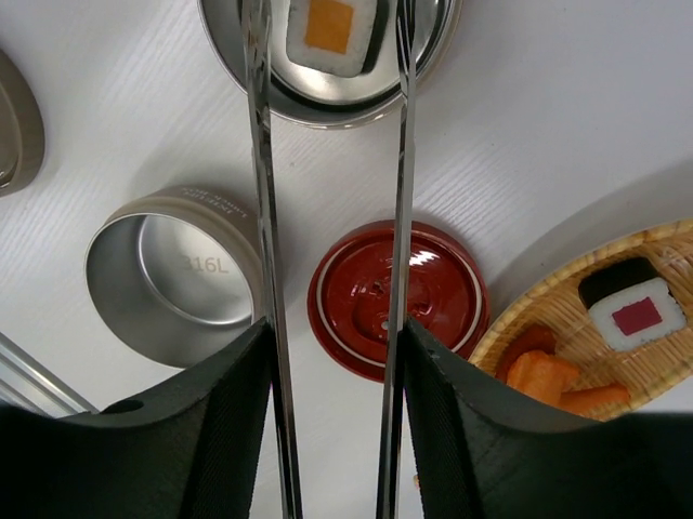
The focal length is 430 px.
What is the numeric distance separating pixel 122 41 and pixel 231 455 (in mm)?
256

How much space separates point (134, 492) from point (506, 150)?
0.237m

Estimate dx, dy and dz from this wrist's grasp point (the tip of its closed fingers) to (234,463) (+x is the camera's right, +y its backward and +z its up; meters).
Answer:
(-0.020, 0.060, -0.022)

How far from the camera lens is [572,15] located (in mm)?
206

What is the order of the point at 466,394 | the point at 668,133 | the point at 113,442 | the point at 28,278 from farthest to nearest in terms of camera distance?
the point at 28,278 → the point at 668,133 → the point at 466,394 → the point at 113,442

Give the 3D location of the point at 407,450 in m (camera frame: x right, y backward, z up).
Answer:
(0.051, -0.349, -0.155)

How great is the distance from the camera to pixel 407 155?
0.243 meters

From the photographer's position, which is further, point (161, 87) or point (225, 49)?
point (161, 87)

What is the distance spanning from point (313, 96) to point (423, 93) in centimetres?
6.1

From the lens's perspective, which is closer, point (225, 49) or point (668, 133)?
point (225, 49)

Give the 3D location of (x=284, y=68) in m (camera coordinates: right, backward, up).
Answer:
(-0.034, -0.233, 0.107)

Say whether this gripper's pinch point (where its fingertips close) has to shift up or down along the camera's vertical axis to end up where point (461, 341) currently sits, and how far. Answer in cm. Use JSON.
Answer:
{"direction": "down", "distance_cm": 3.2}

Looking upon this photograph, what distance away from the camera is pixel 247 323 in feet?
1.025

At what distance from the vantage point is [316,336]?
0.291 meters

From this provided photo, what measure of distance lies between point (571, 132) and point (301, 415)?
0.282 metres

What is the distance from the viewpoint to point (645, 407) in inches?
11.61

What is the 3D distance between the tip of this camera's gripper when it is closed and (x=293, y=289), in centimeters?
15.4

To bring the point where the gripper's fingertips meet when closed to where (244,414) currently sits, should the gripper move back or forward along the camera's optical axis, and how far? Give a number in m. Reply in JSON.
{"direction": "back", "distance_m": 0.051}

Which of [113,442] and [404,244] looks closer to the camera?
[113,442]

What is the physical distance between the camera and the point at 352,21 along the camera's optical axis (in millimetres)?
196

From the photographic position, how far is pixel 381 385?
323 mm

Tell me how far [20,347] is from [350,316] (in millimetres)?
305

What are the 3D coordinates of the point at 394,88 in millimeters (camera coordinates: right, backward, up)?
(26, -228, 95)

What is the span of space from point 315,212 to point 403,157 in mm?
66

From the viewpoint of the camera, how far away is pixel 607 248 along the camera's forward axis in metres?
0.220

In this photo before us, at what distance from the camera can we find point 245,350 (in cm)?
10.6

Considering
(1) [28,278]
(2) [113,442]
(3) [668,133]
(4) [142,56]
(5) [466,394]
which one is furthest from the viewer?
(1) [28,278]
